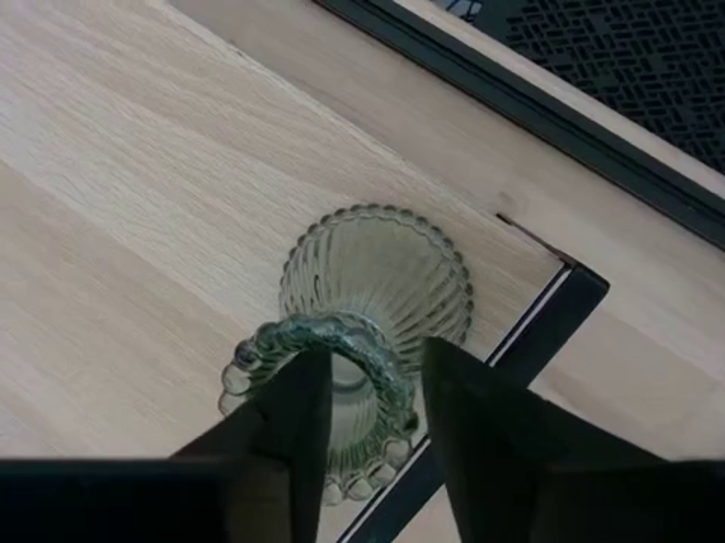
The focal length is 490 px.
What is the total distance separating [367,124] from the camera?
0.31 m

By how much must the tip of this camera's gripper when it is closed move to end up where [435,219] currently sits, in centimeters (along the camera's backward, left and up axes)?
(-6.0, -2.2, 3.7)

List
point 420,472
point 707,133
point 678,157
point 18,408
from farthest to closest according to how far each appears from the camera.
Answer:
1. point 707,133
2. point 678,157
3. point 18,408
4. point 420,472

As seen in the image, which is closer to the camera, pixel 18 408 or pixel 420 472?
pixel 420 472

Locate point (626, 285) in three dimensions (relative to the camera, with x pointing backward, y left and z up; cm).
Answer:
(-30.4, -15.9, -0.9)

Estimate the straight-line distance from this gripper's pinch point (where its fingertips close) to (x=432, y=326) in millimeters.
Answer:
42

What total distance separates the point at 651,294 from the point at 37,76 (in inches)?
13.33

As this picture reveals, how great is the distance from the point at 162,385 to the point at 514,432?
172 millimetres

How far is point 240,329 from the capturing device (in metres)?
0.19

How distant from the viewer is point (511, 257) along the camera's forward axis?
16.7 cm

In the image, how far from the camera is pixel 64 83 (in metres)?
0.18

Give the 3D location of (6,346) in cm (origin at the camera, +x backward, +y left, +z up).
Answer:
(-20.8, 16.2, -3.4)

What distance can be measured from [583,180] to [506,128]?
0.05 metres

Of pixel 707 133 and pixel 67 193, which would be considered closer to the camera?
pixel 67 193

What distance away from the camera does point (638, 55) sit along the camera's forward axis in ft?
1.74

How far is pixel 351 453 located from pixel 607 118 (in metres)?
0.26

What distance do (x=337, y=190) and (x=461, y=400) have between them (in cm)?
10.8

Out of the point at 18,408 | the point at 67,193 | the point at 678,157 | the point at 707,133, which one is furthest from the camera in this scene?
the point at 707,133

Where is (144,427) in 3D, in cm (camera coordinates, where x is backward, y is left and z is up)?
(-20.4, 9.5, -6.8)

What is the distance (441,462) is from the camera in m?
0.09

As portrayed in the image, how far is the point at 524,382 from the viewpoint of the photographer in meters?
0.15

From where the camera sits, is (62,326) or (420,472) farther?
(62,326)

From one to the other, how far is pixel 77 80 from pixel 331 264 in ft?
0.40

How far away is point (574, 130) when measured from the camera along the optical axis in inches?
10.95

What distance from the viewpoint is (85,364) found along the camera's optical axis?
20.3cm

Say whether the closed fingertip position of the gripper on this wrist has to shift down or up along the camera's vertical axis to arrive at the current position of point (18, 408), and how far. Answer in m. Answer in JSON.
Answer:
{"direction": "down", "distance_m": 0.045}

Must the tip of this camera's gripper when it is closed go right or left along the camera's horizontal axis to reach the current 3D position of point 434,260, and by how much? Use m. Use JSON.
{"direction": "right", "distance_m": 0.021}
